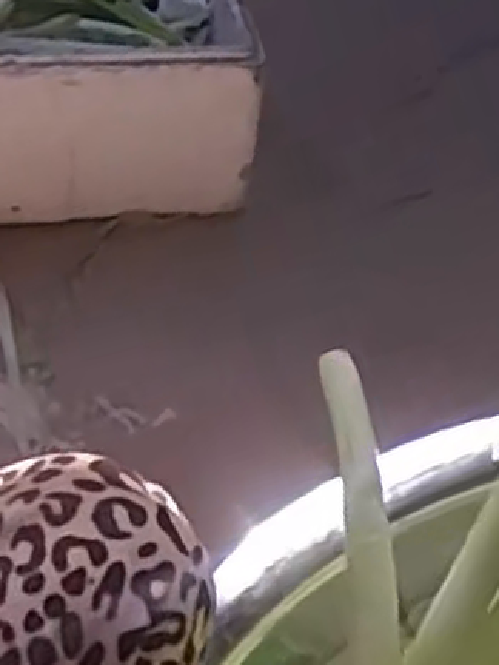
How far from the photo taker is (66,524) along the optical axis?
410 millimetres

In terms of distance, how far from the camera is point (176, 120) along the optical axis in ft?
3.488

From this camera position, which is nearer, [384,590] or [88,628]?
[384,590]

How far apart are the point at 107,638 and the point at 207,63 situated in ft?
2.483

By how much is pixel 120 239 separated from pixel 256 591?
650mm

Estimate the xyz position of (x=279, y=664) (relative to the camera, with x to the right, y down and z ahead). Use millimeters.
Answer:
(16, 186, 644)

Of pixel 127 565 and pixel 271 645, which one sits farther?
pixel 271 645

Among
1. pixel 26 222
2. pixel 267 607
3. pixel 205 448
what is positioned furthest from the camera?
pixel 26 222

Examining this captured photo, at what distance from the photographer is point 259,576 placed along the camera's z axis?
22.52 inches

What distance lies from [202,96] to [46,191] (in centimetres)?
18.9

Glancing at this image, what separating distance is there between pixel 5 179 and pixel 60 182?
56 mm

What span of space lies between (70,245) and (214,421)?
0.946ft

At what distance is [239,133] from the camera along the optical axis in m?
1.092

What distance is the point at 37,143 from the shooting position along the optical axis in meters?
1.057

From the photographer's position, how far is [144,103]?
105.1 centimetres

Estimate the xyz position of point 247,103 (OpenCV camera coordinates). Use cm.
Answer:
(-0.2, -22.5, 107.6)

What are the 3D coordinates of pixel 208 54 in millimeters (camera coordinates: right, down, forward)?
(-40, -272, 1064)

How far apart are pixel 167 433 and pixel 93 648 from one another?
54.8 centimetres

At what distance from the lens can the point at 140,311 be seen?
1087mm

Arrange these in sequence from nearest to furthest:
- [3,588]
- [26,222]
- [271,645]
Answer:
1. [3,588]
2. [271,645]
3. [26,222]

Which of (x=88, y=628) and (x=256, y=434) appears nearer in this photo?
(x=88, y=628)

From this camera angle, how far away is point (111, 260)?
1.136 meters

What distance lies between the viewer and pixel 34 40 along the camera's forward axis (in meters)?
1.077
